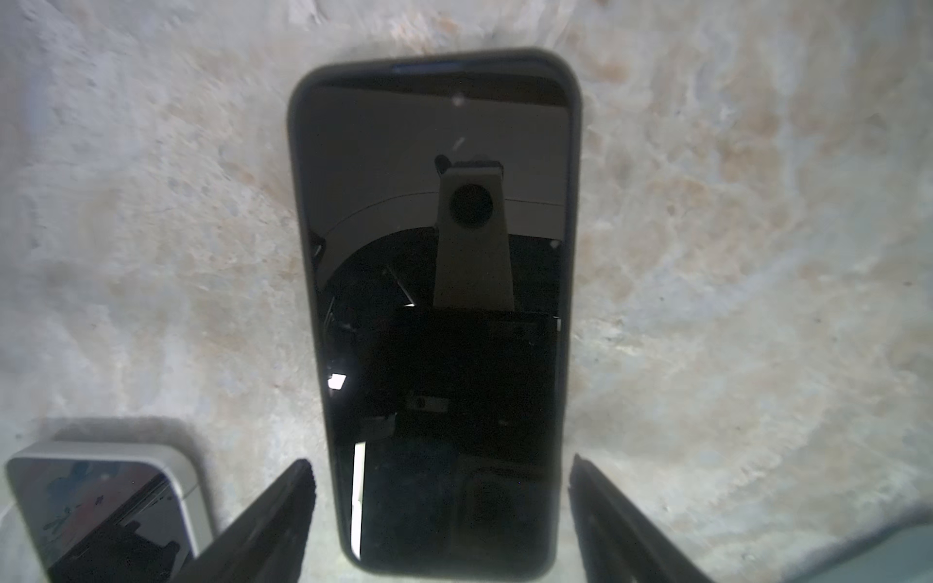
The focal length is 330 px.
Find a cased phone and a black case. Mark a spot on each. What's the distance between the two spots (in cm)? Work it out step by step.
Cased phone: at (439, 302), depth: about 9.9 cm
Black case: at (301, 227), depth: about 9.9 cm
Difference across the image: about 4.6 cm
Depth difference = 9.9 - 9.9 = 0.0 cm
Total distance = sqrt(difference across the image^2 + depth difference^2) = sqrt(4.6^2 + 0.0^2) = 4.6 cm
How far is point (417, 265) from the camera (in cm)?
9.7
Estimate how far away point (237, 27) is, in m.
0.09
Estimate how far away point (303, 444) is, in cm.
11.7
